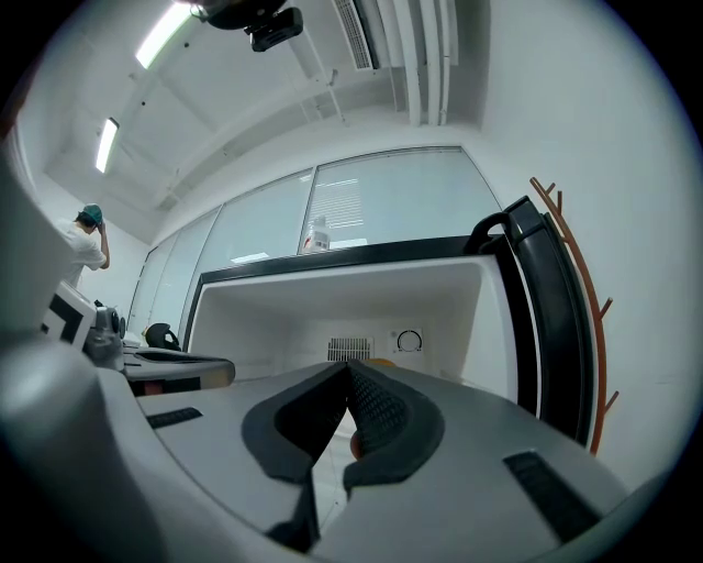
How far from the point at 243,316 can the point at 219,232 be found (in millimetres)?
1421

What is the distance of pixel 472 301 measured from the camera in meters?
0.134

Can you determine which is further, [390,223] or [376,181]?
[376,181]

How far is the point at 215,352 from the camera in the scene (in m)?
0.207

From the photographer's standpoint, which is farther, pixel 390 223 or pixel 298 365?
pixel 390 223

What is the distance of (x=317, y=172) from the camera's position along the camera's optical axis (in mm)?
1072

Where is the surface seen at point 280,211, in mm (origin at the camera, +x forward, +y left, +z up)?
(1016, 472, 446)

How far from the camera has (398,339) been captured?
0.970 feet

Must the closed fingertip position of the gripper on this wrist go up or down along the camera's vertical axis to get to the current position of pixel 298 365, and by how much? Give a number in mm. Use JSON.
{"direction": "down", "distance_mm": 137}

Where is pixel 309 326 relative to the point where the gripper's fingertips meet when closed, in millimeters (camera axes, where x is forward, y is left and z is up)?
(249, 87, -53)

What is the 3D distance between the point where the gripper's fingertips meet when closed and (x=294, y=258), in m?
0.109

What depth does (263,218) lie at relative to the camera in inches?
41.35

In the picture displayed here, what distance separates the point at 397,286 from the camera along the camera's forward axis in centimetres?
16.2

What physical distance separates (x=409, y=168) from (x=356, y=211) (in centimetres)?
44.3

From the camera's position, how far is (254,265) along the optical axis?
0.184 m

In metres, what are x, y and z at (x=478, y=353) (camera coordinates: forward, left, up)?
(0.122, -0.116, -0.069)

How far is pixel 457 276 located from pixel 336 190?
0.985 metres

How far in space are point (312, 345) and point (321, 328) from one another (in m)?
0.043

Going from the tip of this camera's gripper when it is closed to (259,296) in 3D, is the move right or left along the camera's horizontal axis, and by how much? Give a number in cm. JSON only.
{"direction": "left", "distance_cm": 12.2}

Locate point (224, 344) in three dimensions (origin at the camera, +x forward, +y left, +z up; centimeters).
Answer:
(22.5, 20.9, -11.0)

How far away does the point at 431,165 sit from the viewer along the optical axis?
32.67 inches

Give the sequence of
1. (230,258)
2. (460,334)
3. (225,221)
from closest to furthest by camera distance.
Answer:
(460,334)
(230,258)
(225,221)

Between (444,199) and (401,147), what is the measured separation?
540mm

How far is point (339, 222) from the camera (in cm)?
83.9

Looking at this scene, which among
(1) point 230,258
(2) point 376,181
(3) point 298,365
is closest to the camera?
(3) point 298,365

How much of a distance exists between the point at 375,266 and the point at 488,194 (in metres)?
0.973
